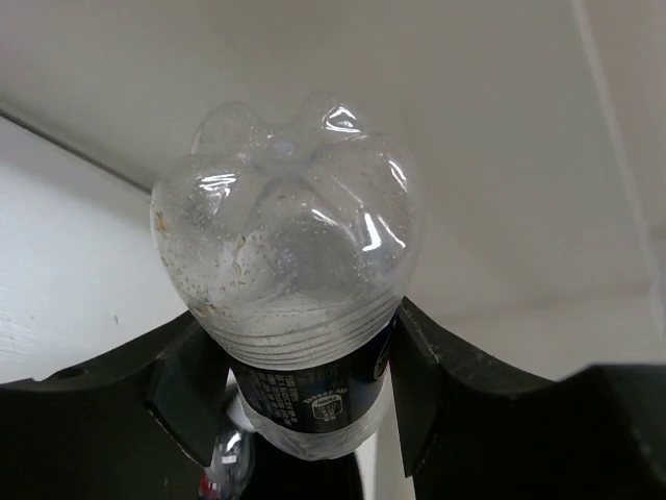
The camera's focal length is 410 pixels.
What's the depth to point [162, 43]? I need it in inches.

Close to 14.0 inches.

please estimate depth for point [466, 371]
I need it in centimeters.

Roughly 7.6 centimeters.

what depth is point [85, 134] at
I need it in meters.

0.476 meters from the camera.

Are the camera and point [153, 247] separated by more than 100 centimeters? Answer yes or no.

no

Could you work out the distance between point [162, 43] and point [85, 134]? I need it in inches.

~7.5 inches

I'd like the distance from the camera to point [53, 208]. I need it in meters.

Maybe 0.477 meters.

